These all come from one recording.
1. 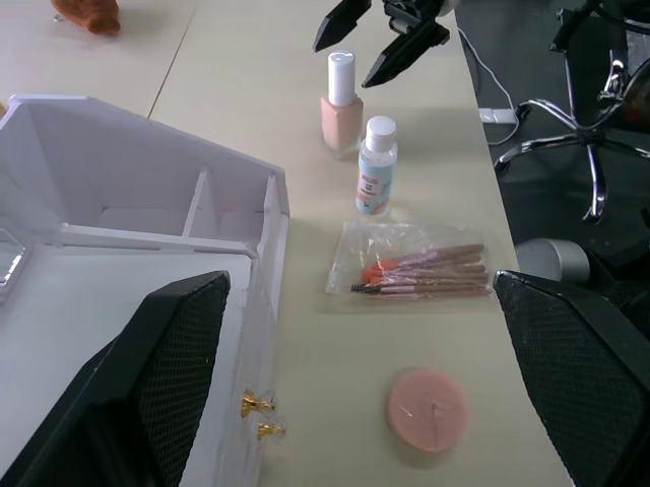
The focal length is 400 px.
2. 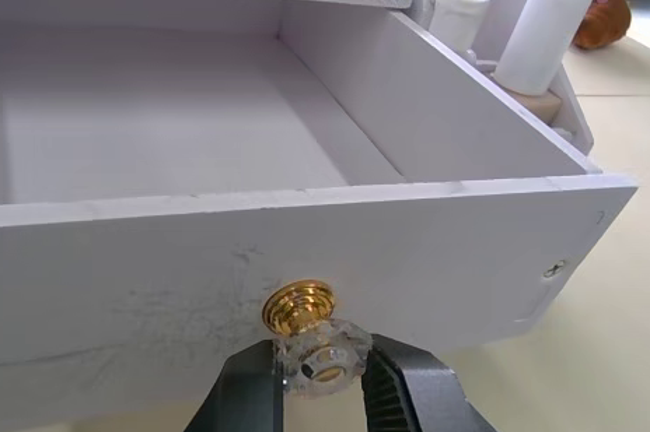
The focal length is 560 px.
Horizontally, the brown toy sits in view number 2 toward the right.
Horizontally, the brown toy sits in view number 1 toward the left.
